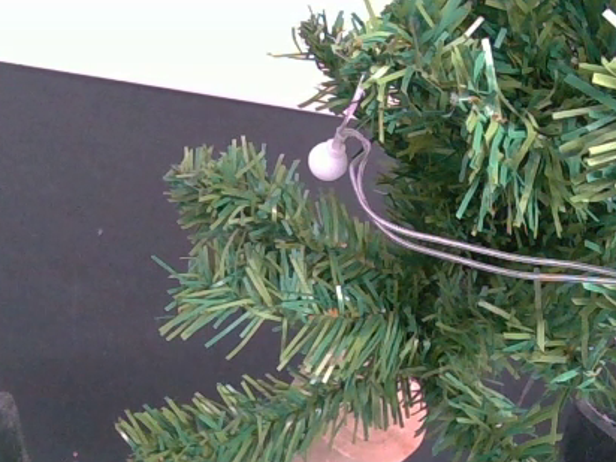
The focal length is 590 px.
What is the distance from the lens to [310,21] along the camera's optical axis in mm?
245

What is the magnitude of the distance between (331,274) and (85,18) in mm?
423

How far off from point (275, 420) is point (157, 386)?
0.430 feet

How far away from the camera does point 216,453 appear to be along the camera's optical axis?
24.6 cm

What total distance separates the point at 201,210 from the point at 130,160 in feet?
0.933

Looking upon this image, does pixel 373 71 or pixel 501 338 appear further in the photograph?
pixel 501 338

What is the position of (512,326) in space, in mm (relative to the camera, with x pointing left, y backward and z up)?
(-60, -175, -28)

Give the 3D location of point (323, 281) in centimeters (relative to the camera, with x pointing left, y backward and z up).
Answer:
(-0.6, -23.4, -2.0)

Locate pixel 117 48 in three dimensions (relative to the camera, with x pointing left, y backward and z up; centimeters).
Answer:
(18.5, -56.5, 17.7)

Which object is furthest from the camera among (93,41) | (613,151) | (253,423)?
(93,41)

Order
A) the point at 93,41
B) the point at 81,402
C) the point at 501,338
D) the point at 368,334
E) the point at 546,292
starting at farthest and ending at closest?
the point at 93,41 → the point at 81,402 → the point at 368,334 → the point at 501,338 → the point at 546,292

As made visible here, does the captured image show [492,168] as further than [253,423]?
No

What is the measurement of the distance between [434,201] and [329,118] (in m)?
0.429

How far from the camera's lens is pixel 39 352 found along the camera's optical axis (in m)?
0.352

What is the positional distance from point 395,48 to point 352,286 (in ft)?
0.367

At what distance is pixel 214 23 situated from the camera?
1.870ft

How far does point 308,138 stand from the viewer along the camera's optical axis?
2.008ft

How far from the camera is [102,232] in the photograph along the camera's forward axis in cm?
43.1

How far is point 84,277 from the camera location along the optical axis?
0.400 meters

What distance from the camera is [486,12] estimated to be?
0.200m

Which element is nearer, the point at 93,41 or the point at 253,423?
the point at 253,423

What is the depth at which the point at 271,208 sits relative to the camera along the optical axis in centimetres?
22.9

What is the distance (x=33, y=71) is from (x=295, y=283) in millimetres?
429
